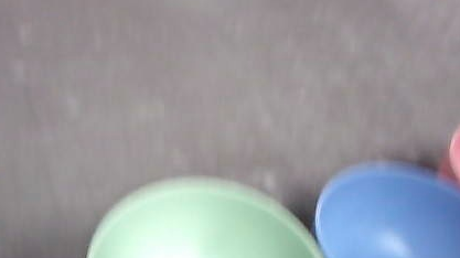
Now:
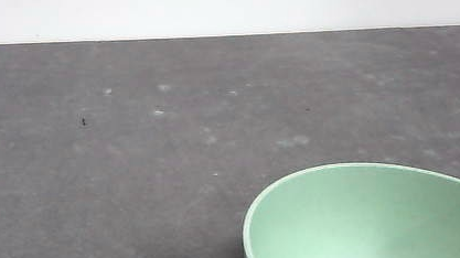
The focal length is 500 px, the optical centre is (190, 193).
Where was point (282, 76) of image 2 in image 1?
[147, 23]
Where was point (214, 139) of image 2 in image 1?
[77, 109]
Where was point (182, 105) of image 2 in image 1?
[45, 61]
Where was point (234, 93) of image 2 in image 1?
[98, 45]
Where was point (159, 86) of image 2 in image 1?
[20, 34]
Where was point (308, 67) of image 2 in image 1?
[173, 11]
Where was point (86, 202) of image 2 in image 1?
out of view
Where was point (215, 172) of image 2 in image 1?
[77, 149]
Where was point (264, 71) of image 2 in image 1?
[129, 14]
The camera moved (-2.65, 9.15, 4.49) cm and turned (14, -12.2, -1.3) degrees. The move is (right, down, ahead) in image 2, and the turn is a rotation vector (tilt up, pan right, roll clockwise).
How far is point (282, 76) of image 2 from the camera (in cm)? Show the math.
Match in image 1: (147, 23)
Lens distortion: small
Corrected for the turn = (147, 23) rotated by (-14, 12.2, 1.3) degrees = (256, 151)
Disparity in y = 151 − 76 = 75 px
Pixels from centre = 151 − 193 = -42 px
Depth = (focal length × move down − pixels from centre × move ahead) ÷ disparity = (500 × 9.15 − (-42) × 4.49) ÷ 75 = (4575 − (-188.58)) ÷ 75 = 4763.58 ÷ 75 = 63.5 cm
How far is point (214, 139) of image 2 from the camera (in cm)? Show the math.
Match in image 1: (77, 109)
Lens distortion: small
Corrected for the turn = (77, 109) rotated by (-14, 12.2, 1.3) degrees = (187, 232)
Disparity in y = 232 − 139 = 93 px
Pixels from centre = 232 − 193 = 39 px
Depth = (focal length × move down − pixels from centre × move ahead) ÷ disparity = (500 × 9.15 − 39 × 4.49) ÷ 93 = (4575 − 175.11) ÷ 93 = 4399.89 ÷ 93 = 47.3 cm
